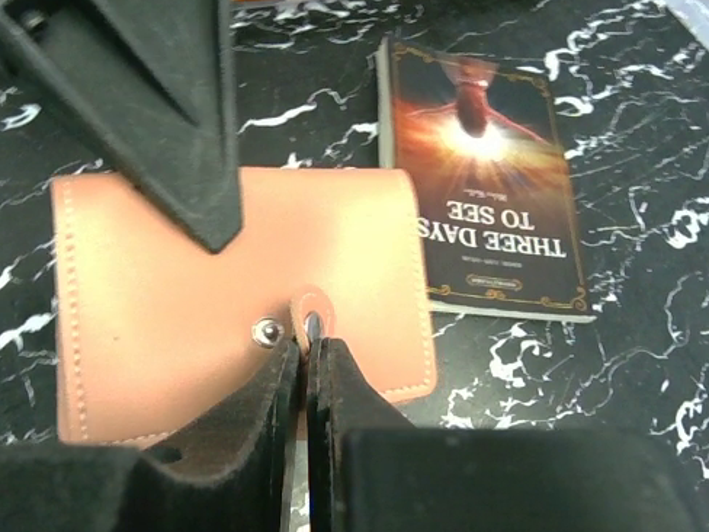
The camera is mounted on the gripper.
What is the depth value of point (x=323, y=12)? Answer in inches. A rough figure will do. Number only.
18
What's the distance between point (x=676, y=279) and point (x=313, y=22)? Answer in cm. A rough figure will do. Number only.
33
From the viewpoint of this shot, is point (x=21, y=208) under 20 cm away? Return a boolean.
False
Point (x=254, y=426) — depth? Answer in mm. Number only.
88
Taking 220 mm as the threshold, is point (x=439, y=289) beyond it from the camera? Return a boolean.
True
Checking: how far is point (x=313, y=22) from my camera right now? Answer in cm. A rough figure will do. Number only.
45
